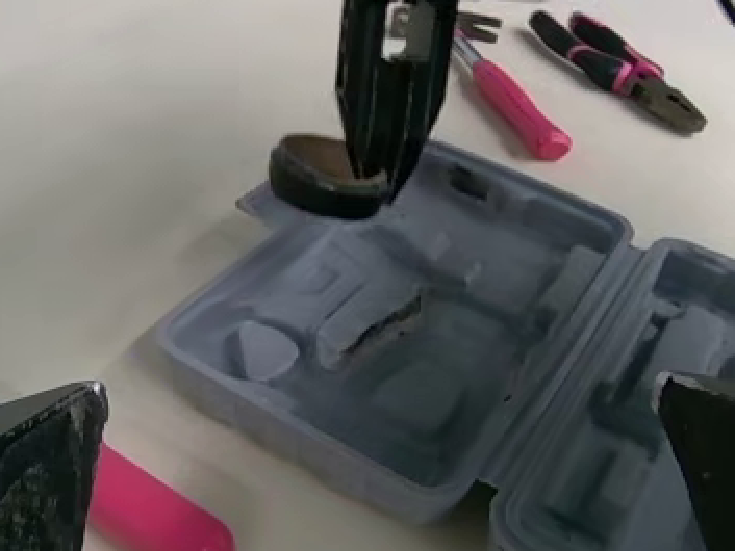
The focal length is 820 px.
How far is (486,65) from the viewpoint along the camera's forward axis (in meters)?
0.496

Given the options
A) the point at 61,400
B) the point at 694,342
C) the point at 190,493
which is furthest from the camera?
the point at 694,342

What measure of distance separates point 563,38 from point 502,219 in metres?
0.233

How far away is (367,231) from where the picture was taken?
1.143 ft

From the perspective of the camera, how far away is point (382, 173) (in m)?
0.271

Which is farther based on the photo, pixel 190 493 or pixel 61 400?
pixel 190 493

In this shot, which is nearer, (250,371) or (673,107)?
(250,371)

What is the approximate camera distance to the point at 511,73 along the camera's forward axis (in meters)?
0.526

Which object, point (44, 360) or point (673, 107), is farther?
point (673, 107)

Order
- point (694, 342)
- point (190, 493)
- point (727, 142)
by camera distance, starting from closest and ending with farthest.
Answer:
1. point (190, 493)
2. point (694, 342)
3. point (727, 142)

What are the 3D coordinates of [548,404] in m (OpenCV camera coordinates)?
(0.061, 0.044, 0.276)

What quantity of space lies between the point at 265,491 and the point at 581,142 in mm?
301

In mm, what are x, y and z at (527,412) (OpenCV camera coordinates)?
(53, 46, 270)

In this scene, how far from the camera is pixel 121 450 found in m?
0.248

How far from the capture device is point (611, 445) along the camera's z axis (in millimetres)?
269

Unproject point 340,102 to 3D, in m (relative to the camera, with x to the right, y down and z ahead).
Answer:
(-0.009, -0.055, 0.267)

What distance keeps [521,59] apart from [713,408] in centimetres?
48.2

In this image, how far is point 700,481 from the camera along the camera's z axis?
0.311 feet

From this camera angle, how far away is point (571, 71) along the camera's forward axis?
541 millimetres

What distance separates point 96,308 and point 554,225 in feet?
0.647

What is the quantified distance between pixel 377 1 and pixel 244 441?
0.456ft

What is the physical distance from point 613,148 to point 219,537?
1.084ft

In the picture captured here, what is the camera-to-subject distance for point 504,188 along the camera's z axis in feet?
1.268
